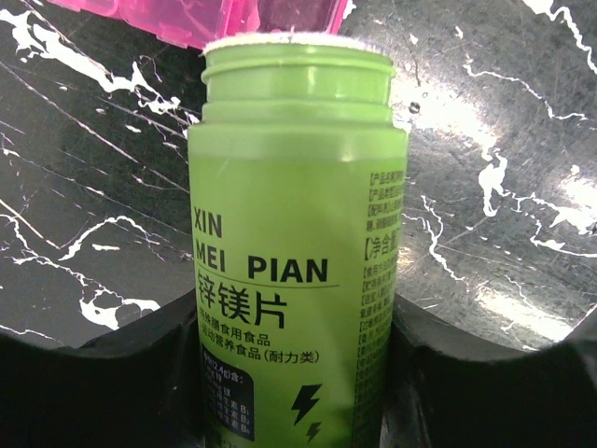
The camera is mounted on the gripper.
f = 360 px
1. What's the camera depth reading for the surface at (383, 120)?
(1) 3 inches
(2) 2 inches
(1) 3 inches
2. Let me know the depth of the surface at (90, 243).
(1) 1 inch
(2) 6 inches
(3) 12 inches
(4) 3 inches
(2) 6 inches
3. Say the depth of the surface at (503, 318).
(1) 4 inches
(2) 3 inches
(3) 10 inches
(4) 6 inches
(4) 6 inches
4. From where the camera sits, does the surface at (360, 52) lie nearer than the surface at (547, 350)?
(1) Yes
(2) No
(2) No
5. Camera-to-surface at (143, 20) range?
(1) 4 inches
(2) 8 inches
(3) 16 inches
(1) 4 inches
